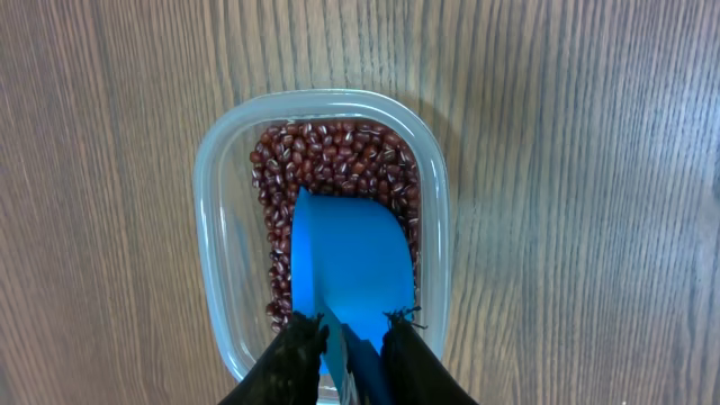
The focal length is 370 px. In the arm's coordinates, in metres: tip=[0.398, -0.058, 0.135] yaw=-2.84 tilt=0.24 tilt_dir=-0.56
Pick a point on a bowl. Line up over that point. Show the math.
Bowl: pixel (236, 262)
Going straight down, the gripper lands at: (380, 251)
Error right in the picture ~ -0.077 m
Error up in the picture ~ -0.022 m
Picture right, in the arm's axes = (cos(yaw), sin(yaw)) = (cos(-2.84), sin(-2.84)) = (-0.955, -0.297)
Picture up, in the arm's axes = (-sin(yaw), cos(yaw)) = (0.297, -0.955)
Move = error right * picture right + error up * picture up = -0.077 * (-0.955, -0.297) + (-0.022) * (0.297, -0.955) = (0.067, 0.044) m
New position = tip + move = (0.398, -0.058) + (0.067, 0.044) = (0.465, -0.014) m
Length of the move = sqrt(0.067**2 + 0.044**2) = 0.080 m
Lined up already (within 0.02 m)? 0.080 >= 0.02, so no
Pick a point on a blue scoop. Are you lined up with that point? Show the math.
Blue scoop: pixel (351, 264)
Going straight down, the gripper lands at: (380, 251)
Error right in the picture ~ -0.011 m
Error up in the picture ~ -0.004 m
Picture right, in the arm's axes = (cos(yaw), sin(yaw)) = (cos(-2.84), sin(-2.84)) = (-0.955, -0.297)
Picture up, in the arm's axes = (-sin(yaw), cos(yaw)) = (0.297, -0.955)
Move = error right * picture right + error up * picture up = -0.011 * (-0.955, -0.297) + (-0.004) * (0.297, -0.955) = (0.009, 0.007) m
New position = tip + move = (0.398, -0.058) + (0.009, 0.007) = (0.407, -0.051) m
Length of the move = sqrt(0.009**2 + 0.007**2) = 0.011 m
Lined up (within 0.02 m)? 0.011 < 0.02, so yes
